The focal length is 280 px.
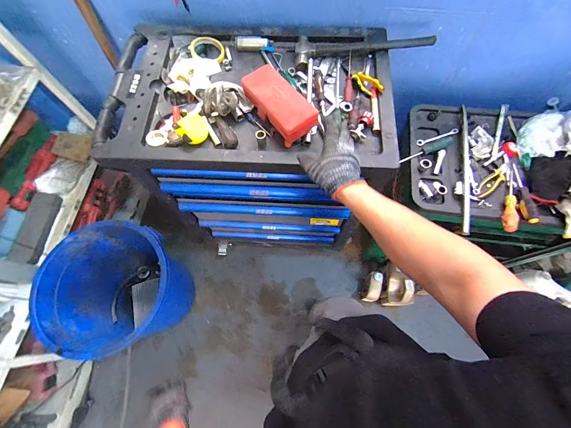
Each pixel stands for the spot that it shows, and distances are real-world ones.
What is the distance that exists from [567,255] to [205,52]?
1792 mm

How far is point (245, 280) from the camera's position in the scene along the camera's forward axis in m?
1.551

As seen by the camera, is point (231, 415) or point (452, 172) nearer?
point (452, 172)

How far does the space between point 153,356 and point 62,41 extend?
1.440 meters

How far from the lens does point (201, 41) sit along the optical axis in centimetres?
80.9

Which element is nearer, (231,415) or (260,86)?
(260,86)

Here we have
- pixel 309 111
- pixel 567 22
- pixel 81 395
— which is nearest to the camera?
pixel 309 111

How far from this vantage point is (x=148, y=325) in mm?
1418

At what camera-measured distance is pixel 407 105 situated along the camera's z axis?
2.997ft

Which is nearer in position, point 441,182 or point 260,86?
point 260,86

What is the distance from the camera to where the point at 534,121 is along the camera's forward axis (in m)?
0.863

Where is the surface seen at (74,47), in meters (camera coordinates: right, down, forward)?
(-0.823, -0.651, 1.084)

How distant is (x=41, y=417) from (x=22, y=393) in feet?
0.492

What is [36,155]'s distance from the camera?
118.1 centimetres

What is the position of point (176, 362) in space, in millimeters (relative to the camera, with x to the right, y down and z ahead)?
(-561, 762, 1425)

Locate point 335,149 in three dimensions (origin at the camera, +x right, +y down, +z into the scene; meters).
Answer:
(0.094, -0.122, 0.524)

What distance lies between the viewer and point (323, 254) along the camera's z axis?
1.512 metres

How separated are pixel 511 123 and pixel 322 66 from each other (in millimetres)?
639

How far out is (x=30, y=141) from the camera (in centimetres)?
115.0

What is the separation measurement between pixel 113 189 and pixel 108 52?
2.413ft

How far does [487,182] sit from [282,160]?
62.4 cm

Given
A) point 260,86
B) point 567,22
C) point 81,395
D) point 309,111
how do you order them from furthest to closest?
point 81,395 → point 567,22 → point 260,86 → point 309,111

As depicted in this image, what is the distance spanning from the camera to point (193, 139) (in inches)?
26.51
